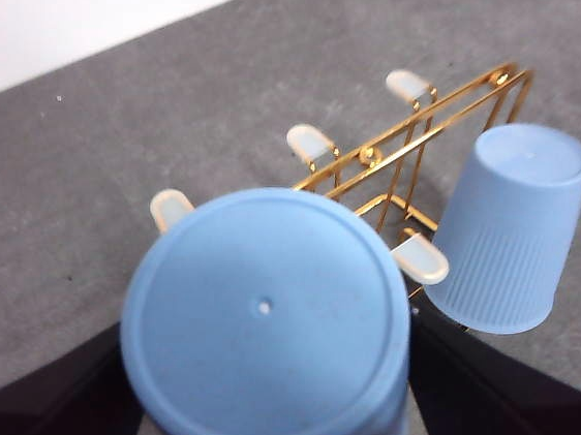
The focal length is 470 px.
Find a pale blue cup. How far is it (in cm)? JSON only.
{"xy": [505, 234], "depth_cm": 25.2}
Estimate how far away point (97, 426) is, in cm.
9.4
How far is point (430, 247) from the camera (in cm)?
21.8
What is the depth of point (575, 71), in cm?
51.9
